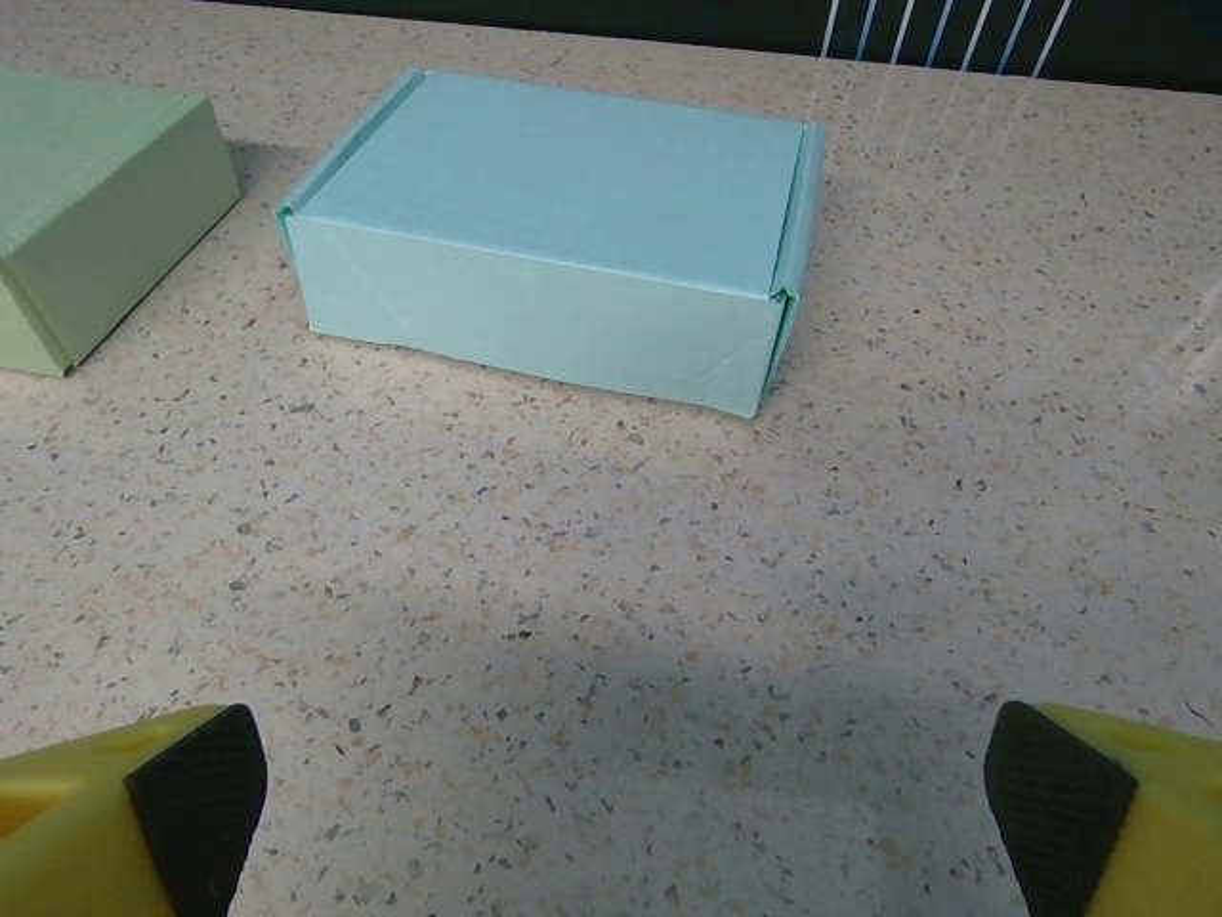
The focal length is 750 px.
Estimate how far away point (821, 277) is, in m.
0.274
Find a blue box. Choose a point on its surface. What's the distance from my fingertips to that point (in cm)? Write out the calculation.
Where the fingertips would meet: pixel (624, 744), depth ≈ 9.3 cm
Blue box: pixel (545, 237), depth ≈ 21.2 cm
Forward = object depth − fingertip depth = 21.2 − 9.3 = 11.9 cm
Right of the fingertips ≈ -2.1 cm
Down from the fingertips ≈ -10.0 cm
Distance = √(forward² + right² + down²) = √(11.9² + (-2.1)² + (-10.0)²) = 15.7 cm
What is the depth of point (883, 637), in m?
0.185
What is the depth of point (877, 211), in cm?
30.2
